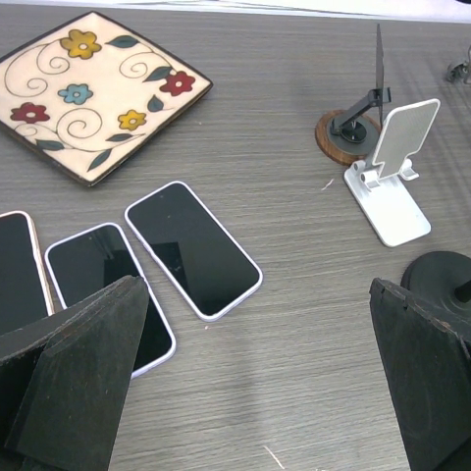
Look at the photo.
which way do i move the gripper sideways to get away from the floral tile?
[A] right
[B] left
[A] right
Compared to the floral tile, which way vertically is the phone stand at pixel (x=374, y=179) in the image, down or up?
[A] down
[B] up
[A] down
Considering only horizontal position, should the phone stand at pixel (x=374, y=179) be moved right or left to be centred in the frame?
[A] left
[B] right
[A] left
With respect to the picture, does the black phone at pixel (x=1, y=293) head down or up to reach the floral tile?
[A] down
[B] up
[B] up
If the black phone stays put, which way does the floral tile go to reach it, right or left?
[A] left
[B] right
[A] left
